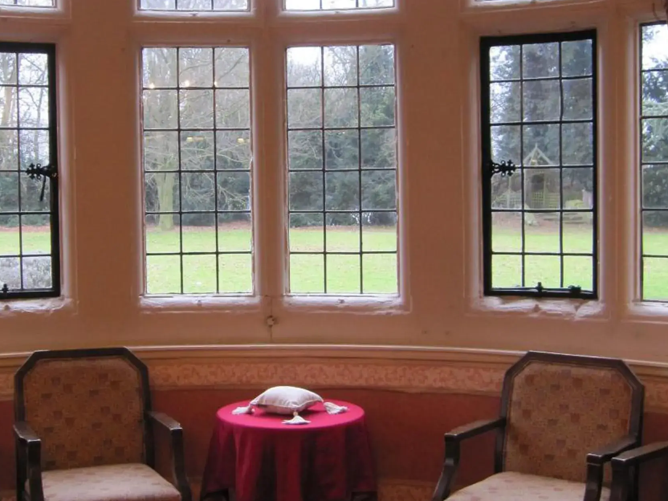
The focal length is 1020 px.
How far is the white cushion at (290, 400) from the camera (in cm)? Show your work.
Edge pixels: (250, 402), (323, 402)
Real span: about 31.4 cm
Span in the image = 323 - 250 = 73 px
Distance = focal length * real span / span in the image = 1020 * 31.4 / 73 = 438.7 cm
